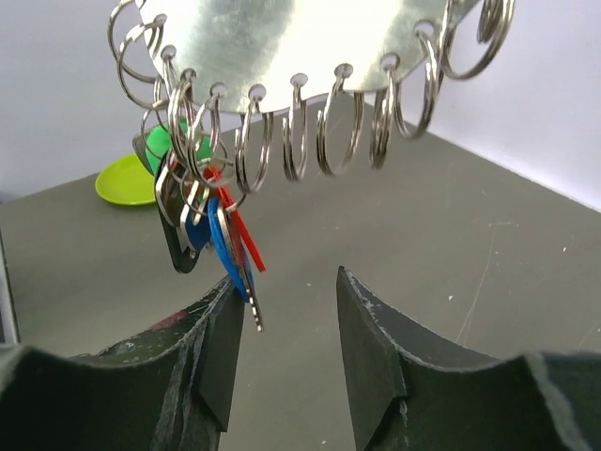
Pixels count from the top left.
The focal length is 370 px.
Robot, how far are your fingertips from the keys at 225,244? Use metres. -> The fingertips are 0.045 metres from the keys at 225,244.
